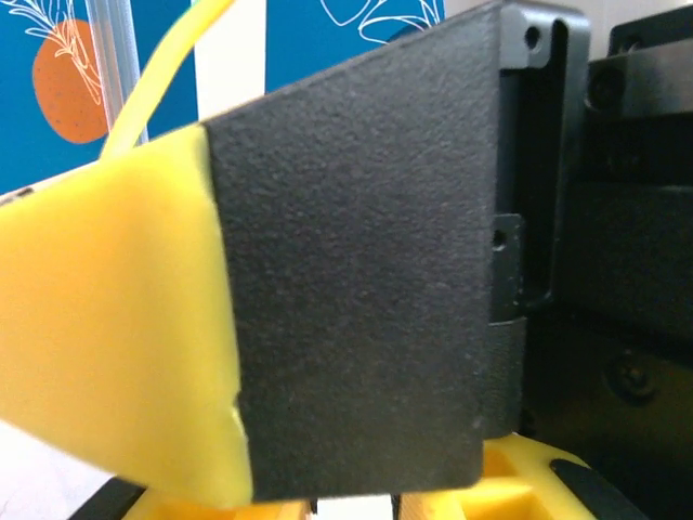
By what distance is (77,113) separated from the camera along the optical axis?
59.4 cm

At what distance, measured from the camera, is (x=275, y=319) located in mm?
43

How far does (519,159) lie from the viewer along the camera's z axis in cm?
6.4

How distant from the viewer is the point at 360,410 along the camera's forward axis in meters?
0.05

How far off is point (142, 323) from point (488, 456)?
0.06m

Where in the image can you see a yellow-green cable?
(162, 77)

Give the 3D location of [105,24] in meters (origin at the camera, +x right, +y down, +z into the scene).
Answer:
(-0.335, -0.326, 0.584)

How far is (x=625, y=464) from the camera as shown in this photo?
2.31 inches

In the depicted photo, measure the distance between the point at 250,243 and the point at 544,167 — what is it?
4.4cm

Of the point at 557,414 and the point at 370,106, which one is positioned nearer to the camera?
the point at 370,106

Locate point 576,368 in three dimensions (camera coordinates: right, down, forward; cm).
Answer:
(3.3, 1.6, 6.2)

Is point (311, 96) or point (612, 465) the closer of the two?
point (311, 96)

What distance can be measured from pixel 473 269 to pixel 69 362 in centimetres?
4.1

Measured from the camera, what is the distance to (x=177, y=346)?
0.128 feet

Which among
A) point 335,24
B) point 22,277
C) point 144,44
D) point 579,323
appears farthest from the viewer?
point 144,44

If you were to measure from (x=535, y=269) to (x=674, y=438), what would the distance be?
27mm

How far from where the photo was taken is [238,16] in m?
0.55

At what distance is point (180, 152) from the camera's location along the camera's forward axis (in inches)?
1.41
